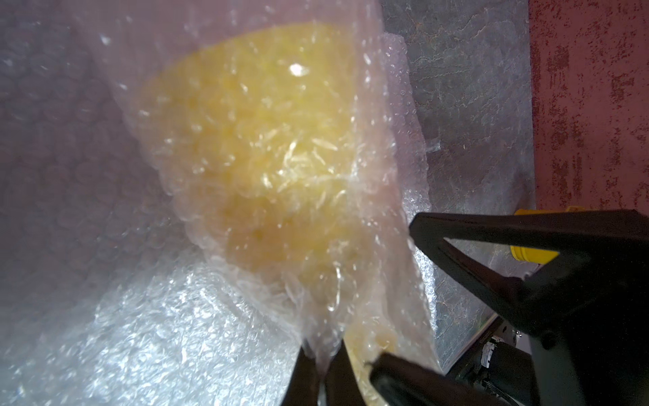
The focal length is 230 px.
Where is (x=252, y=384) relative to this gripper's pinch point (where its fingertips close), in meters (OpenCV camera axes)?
(-0.052, 0.078, 0.075)

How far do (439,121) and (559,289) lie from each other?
0.24 meters

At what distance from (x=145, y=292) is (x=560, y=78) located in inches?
28.32

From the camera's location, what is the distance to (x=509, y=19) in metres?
0.39

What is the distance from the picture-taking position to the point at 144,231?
13.3cm

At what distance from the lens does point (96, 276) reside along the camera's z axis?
123mm

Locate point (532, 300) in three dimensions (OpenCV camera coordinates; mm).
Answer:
(98, 44, 106)

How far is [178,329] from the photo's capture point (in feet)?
0.47

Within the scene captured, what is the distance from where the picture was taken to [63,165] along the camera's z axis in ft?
0.38

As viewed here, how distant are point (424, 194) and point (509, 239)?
189 millimetres

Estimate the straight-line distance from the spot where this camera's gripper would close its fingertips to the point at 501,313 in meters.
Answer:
0.10

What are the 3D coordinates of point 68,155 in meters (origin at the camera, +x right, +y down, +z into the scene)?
(-0.129, -0.022, 0.116)

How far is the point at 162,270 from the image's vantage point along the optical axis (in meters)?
0.14

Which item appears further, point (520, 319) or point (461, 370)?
point (461, 370)

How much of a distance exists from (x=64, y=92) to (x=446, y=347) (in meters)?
0.43

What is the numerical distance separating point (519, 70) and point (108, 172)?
60.9 cm

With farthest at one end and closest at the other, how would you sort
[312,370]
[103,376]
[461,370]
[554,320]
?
[461,370] > [103,376] > [554,320] > [312,370]

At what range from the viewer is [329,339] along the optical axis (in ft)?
0.26

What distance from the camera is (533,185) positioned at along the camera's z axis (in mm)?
477

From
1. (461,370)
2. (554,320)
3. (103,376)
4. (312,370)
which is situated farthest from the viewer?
(461,370)

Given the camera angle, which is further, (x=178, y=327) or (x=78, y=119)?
(x=178, y=327)

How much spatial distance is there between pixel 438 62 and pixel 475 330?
1.222 ft

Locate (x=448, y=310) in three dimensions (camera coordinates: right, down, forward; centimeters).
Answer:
(17.4, 14.1, 31.4)

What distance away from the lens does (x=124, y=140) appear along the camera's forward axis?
126 millimetres

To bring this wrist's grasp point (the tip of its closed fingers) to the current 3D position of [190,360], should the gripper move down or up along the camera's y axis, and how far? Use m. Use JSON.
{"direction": "down", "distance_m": 0.047}

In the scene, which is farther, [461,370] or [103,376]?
[461,370]

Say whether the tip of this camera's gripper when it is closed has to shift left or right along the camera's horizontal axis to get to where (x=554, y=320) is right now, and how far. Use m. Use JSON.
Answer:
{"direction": "right", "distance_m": 0.108}
